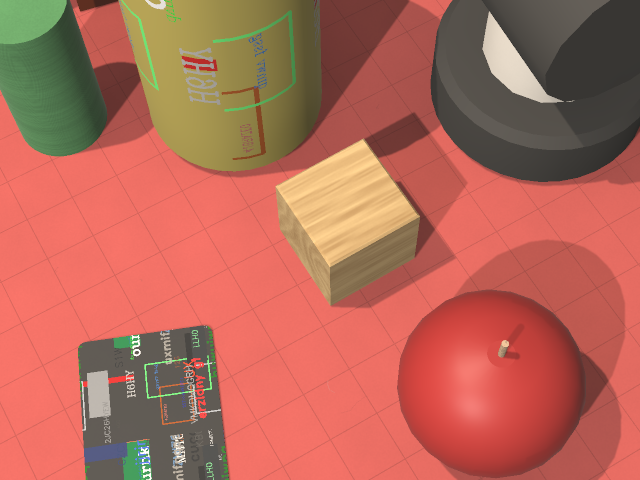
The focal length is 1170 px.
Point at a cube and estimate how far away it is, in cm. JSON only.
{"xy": [347, 221], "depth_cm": 44.5}
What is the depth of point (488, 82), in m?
0.477
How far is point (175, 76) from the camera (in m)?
0.435
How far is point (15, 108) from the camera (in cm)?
47.6
